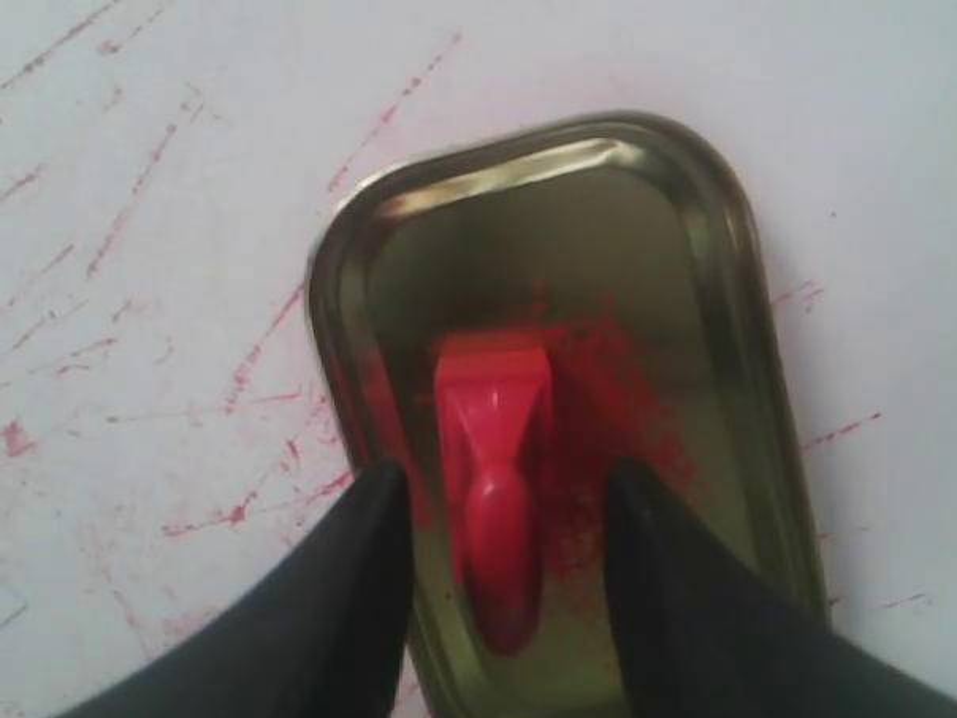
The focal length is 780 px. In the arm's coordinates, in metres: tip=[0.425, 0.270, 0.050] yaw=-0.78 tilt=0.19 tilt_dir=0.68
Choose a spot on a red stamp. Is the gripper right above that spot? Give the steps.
Red stamp: pixel (493, 416)
Spot straight below the gripper: (515, 565)
Gap right in the picture: about -0.004 m
Gap up in the picture: about 0.023 m
Picture right, in the arm's axes = (cos(yaw), sin(yaw)) = (cos(-0.78), sin(-0.78)) = (0.711, -0.703)
Picture up, in the arm's axes = (-sin(yaw), cos(yaw)) = (0.703, 0.711)
Move = gap right * picture right + gap up * picture up = -0.004 * (0.711, -0.703) + 0.023 * (0.703, 0.711) = (0.013, 0.019) m
Target = tip + move = (0.425, 0.270) + (0.013, 0.019) = (0.438, 0.289) m
Distance to move = sqrt(0.013^2 + 0.019^2) = 0.023 m
Lined up (within 0.02 m)? 0.023 >= 0.02, so no
